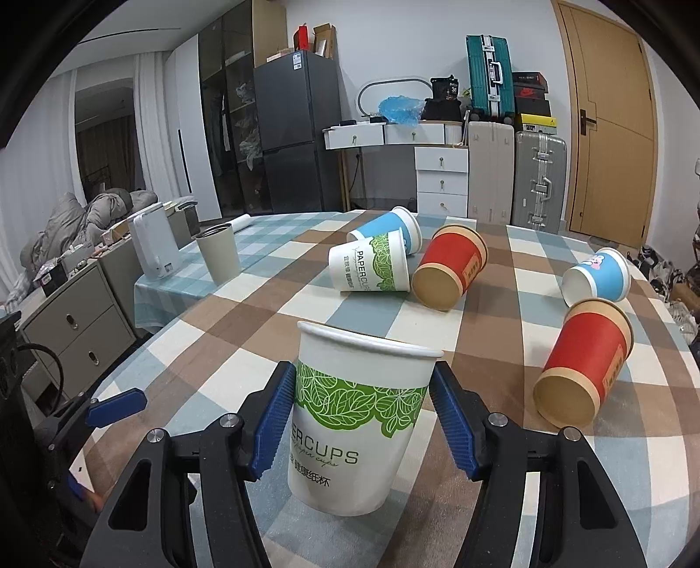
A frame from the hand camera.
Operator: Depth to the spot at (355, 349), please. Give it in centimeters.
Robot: ~8.9 cm
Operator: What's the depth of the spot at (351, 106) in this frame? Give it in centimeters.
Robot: ~223.7 cm
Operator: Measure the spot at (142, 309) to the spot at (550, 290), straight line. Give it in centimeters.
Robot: ~116.1 cm
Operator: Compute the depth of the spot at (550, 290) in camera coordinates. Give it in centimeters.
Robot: ~30.5 cm
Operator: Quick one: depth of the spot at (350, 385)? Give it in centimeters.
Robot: ~8.9 cm
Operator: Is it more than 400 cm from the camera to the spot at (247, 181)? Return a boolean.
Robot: false
